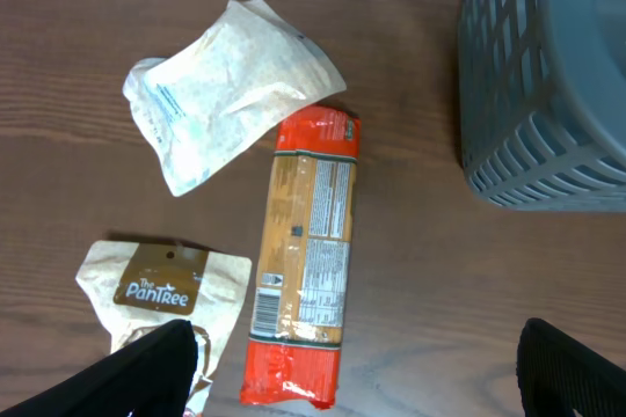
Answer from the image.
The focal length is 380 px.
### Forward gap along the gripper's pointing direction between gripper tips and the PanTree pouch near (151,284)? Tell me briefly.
0.211 m from the fingertips.

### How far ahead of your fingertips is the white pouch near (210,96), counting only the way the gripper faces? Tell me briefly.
About 0.315 m.

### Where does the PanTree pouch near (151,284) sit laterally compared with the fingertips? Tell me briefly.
Close to 0.181 m left.

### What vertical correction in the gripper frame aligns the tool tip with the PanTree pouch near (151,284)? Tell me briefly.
Move 0.145 m down.

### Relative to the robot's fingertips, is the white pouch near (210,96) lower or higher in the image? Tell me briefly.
In the image, the white pouch near (210,96) appears higher than the robot's fingertips.

